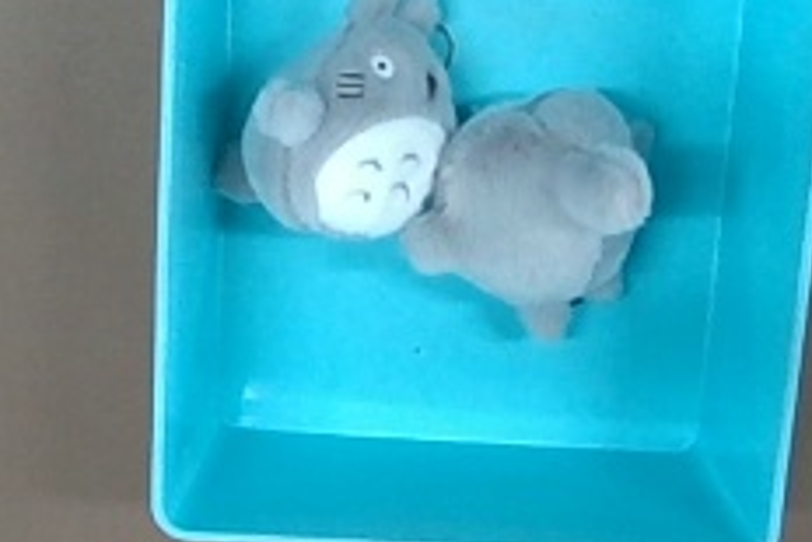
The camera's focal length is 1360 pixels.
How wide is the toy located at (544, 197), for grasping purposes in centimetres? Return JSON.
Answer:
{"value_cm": 8.4}
